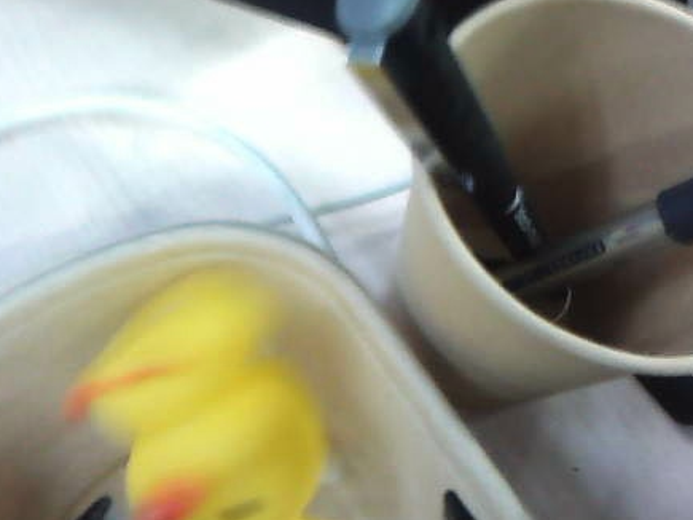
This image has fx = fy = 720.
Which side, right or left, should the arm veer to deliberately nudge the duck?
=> left
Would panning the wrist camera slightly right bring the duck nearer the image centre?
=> no
